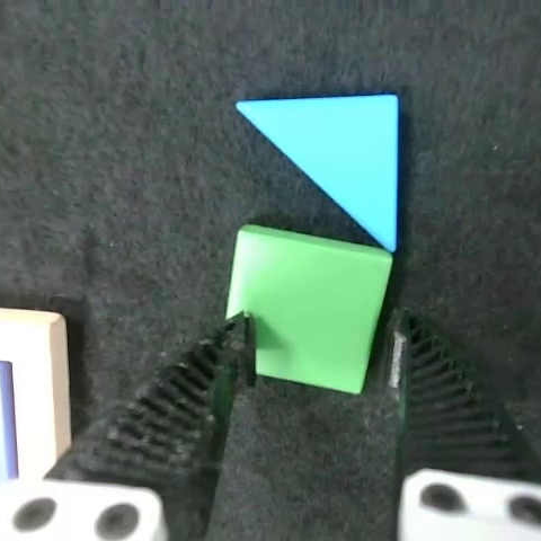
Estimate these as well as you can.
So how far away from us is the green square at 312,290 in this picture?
11.8 cm
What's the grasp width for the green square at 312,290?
3.4 cm
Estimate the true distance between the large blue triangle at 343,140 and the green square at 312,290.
3.4 cm
